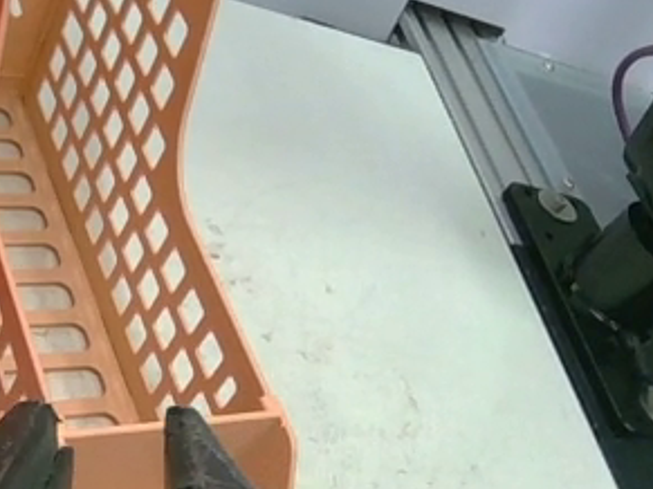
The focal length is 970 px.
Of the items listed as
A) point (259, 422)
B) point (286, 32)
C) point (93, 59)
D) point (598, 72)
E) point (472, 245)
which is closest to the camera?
point (259, 422)

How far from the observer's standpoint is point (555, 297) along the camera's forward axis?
2.075ft

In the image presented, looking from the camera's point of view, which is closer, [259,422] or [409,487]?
[259,422]

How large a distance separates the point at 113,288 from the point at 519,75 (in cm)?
50.7

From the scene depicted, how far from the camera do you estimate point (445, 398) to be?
52.2cm

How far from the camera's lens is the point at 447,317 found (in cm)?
57.0

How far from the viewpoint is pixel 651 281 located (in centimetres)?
60.2

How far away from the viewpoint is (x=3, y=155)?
1.560 feet

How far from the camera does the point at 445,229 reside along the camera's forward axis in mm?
630

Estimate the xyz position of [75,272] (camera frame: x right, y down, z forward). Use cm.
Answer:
(-11.8, 1.3, 44.6)

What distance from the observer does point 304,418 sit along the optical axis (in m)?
0.460

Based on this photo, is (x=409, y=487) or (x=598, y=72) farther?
(x=598, y=72)

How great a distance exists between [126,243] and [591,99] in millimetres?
533

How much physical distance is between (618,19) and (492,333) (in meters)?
0.422

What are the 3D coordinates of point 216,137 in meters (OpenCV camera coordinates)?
(-0.067, -0.063, 0.581)

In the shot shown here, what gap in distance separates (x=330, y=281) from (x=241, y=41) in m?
0.214

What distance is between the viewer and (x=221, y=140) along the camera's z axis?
0.580 m

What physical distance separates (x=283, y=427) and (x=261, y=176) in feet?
0.878

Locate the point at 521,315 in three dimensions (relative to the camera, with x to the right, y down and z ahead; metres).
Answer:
(0.113, 0.043, 0.607)

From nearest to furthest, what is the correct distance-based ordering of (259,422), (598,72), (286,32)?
(259,422) → (286,32) → (598,72)

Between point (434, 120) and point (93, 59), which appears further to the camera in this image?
point (434, 120)

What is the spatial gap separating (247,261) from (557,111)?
1.302ft

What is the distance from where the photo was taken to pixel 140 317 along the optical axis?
40.4cm
